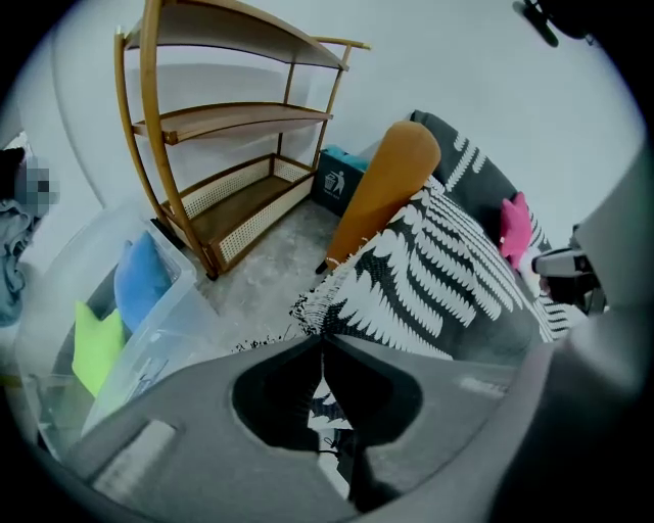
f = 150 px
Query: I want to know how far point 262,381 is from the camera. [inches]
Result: 2.2in
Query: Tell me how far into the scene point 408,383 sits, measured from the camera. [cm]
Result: 5.0cm
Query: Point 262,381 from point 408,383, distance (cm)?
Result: 6.3cm
